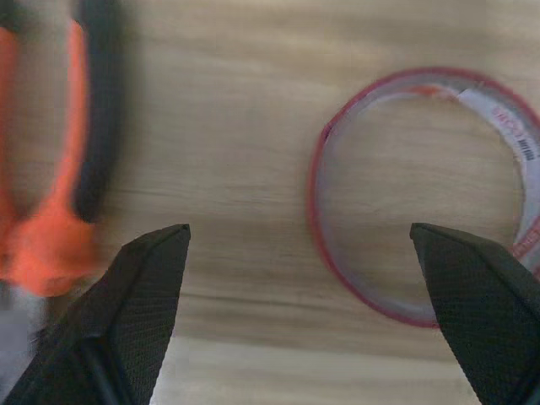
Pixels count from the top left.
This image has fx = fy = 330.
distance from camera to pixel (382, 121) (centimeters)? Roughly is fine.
13 centimeters.

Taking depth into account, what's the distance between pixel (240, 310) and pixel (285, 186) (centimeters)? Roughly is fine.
5 centimeters.

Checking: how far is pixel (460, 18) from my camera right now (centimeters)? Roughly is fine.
13 centimeters.

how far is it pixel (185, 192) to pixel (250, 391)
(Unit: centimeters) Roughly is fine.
8 centimeters.

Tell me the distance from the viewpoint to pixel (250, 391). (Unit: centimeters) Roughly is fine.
12 centimeters.

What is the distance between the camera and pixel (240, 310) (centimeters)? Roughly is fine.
12 centimeters.

